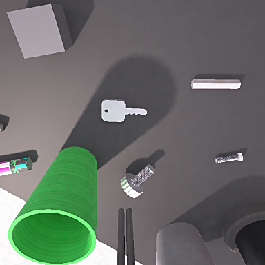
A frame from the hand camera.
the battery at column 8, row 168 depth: 25.0cm
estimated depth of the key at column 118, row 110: 23.3cm
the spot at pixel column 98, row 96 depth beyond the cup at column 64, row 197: 5.1cm
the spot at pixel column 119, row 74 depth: 21.9cm
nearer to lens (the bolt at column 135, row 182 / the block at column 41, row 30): the block
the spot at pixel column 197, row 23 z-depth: 20.0cm
